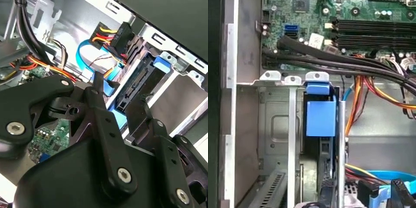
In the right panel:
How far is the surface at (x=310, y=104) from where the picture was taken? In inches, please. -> 7.3
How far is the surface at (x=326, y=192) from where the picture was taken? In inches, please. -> 5.8
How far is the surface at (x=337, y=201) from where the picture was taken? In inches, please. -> 7.9
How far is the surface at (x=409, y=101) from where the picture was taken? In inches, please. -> 10.8
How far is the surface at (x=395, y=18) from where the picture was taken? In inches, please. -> 12.3
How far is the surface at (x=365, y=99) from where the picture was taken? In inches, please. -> 13.3
